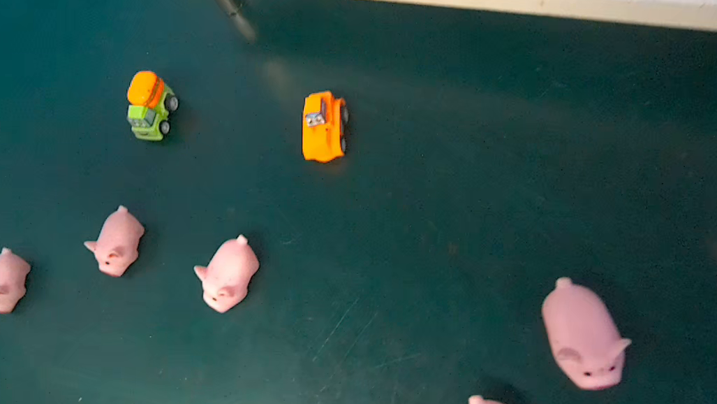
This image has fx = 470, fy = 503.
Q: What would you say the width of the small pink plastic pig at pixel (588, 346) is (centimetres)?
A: Approximately 3.2 centimetres.
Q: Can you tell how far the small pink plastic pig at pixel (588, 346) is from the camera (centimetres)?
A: The depth is 23.0 centimetres.
